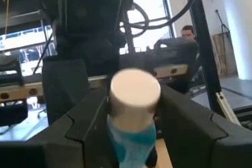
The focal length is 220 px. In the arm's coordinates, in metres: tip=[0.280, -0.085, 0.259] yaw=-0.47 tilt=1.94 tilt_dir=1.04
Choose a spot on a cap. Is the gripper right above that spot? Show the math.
Cap: pixel (135, 89)
Going straight down, the gripper lands at: (143, 144)
Error right in the image ≈ -0.001 m
Error up in the image ≈ -0.015 m, ignoring height (the point only appears above the landing spot because of the viewpoint)
Image right, in the arm's axes = (cos(yaw), sin(yaw)) = (cos(-0.47), sin(-0.47)) = (0.892, -0.453)
Image up, in the arm's axes = (-sin(yaw), cos(yaw)) = (0.453, 0.892)
Move = error right · image right + error up · image up = -0.001 · (0.892, -0.453) + (-0.015) · (0.453, 0.892) = (-0.008, -0.013) m
New position = tip + move = (0.280, -0.085) + (-0.008, -0.013) = (0.272, -0.098) m
Distance to move = √((-0.008)² + (-0.013)²) = 0.015 m
Lined up (within 0.02 m)? 0.015 < 0.02, so yes
